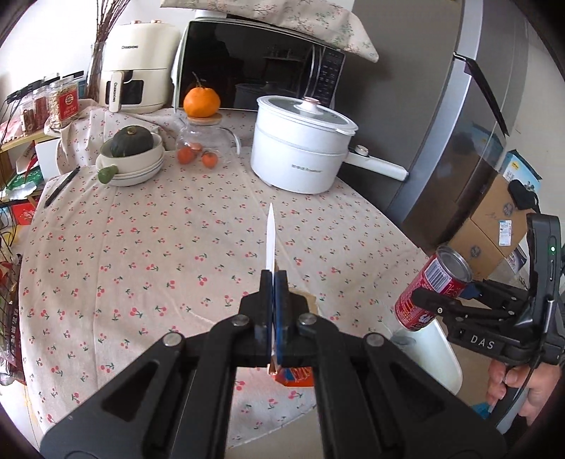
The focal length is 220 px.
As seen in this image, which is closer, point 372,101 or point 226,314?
point 226,314

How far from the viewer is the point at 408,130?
0.51m

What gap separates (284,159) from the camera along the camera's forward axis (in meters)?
0.42

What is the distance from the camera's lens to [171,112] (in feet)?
1.71

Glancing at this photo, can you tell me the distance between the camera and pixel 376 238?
430mm

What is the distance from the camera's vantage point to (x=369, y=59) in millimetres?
449

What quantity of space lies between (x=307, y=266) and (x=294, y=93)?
0.49m

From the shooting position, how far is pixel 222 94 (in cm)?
48.1

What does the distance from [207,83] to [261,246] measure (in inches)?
16.57

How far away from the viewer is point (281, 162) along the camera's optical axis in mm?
431

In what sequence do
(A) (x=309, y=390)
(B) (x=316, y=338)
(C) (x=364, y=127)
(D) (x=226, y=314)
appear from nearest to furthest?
(B) (x=316, y=338)
(A) (x=309, y=390)
(D) (x=226, y=314)
(C) (x=364, y=127)

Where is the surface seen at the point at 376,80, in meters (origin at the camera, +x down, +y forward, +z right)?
(-0.494, 0.576, 0.358)

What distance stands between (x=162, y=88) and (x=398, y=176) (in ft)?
2.40

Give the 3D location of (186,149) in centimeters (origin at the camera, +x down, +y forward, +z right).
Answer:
(-17.0, 46.2, -20.4)

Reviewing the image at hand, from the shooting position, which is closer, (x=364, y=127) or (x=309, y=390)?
(x=309, y=390)

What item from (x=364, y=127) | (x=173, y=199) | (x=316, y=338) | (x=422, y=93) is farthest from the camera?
(x=364, y=127)

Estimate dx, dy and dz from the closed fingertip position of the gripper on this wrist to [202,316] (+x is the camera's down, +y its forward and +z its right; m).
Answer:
(0.082, 0.110, -0.088)

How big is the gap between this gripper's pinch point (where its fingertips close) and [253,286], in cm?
17.5

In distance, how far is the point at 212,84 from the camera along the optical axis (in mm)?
451

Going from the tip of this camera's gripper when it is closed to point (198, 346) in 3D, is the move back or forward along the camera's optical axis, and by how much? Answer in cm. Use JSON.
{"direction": "back", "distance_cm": 6.3}

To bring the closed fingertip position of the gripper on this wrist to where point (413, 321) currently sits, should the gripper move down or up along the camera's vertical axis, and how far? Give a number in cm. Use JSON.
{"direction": "down", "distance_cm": 6.6}

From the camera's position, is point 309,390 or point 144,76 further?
point 144,76

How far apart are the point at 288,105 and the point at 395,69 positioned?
432mm

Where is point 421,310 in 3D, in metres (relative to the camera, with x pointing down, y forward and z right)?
(0.087, 0.163, 0.145)

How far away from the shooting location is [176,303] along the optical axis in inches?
9.61

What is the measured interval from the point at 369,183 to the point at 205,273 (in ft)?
2.05

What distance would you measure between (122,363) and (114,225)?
0.781ft
